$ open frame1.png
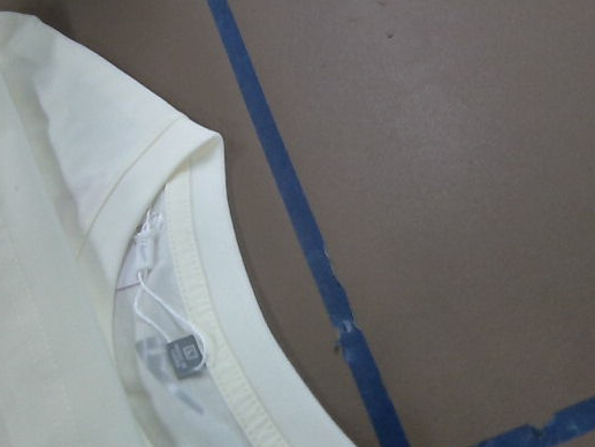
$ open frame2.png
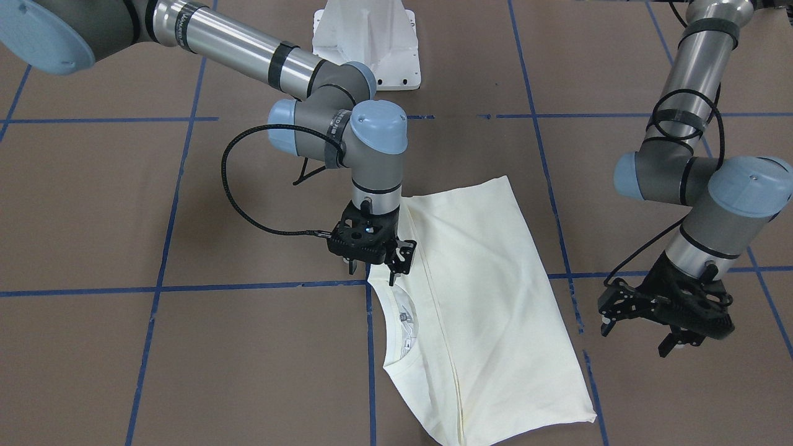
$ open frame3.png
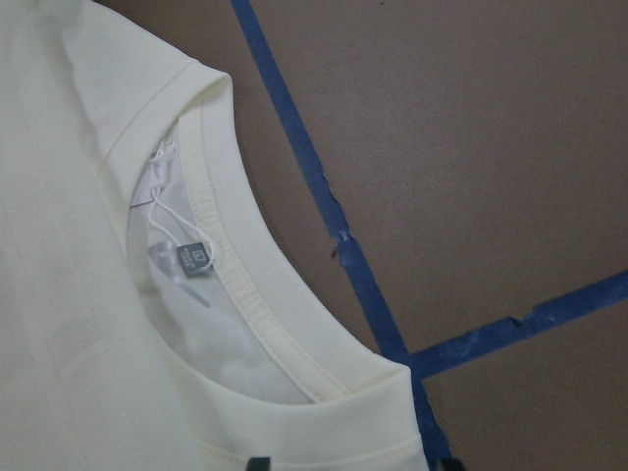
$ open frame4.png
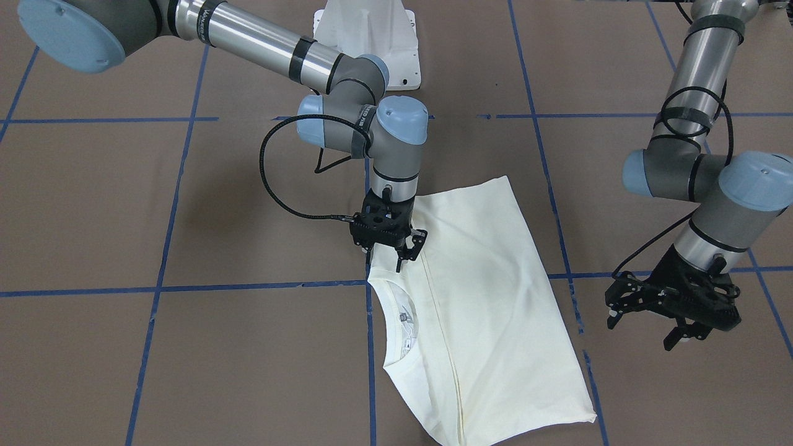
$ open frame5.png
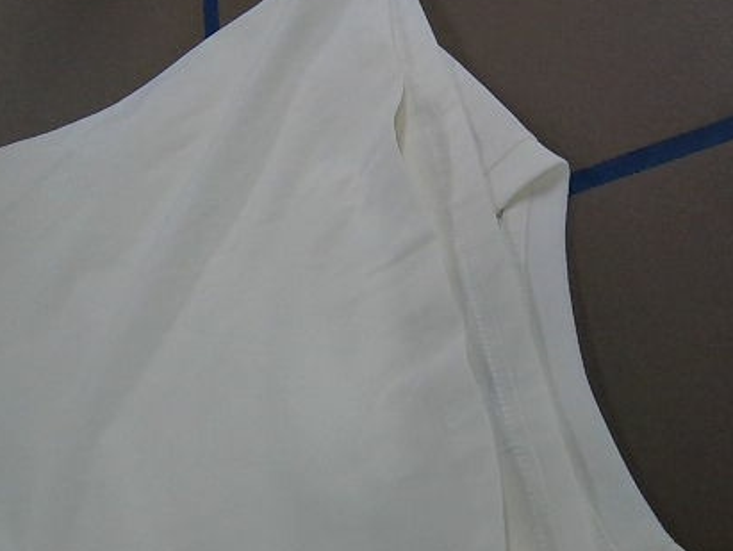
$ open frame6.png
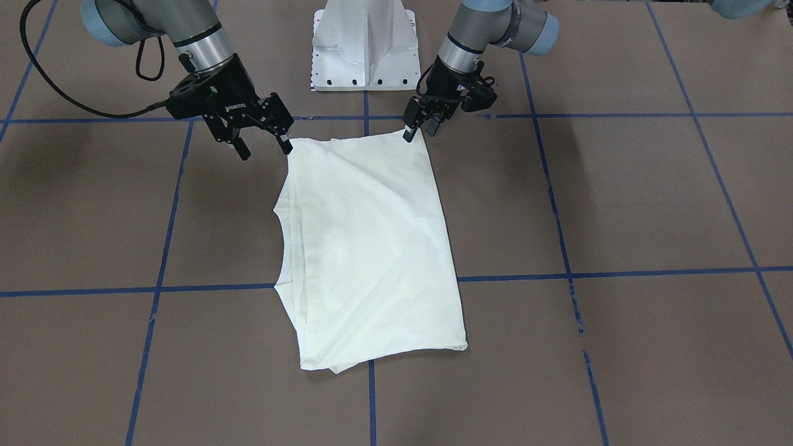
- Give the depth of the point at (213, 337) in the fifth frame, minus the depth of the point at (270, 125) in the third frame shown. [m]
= 0.172
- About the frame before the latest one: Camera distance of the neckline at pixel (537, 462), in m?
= 0.300
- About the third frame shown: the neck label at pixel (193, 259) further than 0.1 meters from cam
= Yes.
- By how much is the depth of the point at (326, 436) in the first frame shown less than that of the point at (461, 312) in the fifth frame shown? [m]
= 0.137
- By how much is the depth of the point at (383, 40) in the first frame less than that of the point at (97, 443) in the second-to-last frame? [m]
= 0.151
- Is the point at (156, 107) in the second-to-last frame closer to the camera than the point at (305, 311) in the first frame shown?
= No.
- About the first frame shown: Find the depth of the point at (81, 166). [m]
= 0.255
